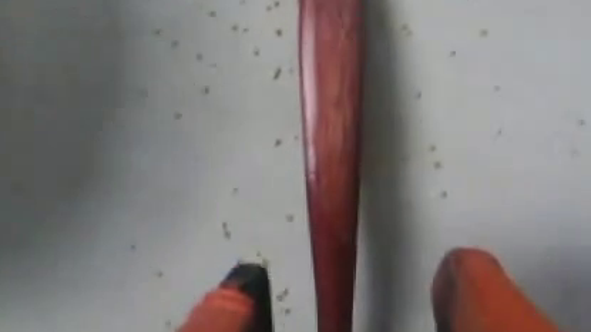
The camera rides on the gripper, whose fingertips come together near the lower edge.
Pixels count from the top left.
Q: For alignment with the handle at (329,168), how much vertical motion in the tool frame does the gripper need? Use a full sentence.
A: In the wrist view, the vertical jog that puts the tool tip in line with the handle at (329,168) is 0.013 m up.
Q: Find the left/right offset of the handle at (329,168) relative to the tips of the gripper. Use a full sentence.
A: To be in line with the handle at (329,168), the fingertips should slide 0.006 m left.
